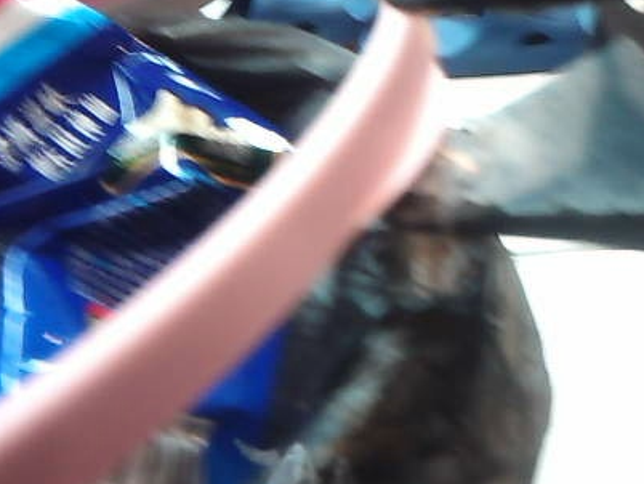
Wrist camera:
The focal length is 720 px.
Range to pixel <474, 330> (cm)?
Answer:
~15.3 centimetres
How far away from the viewer does pixel <543, 87> sit (cm)?
Answer:
~13.6 centimetres
What's the depth of pixel <420, 447> in this frame (cm)?
Answer:
~13.8 centimetres
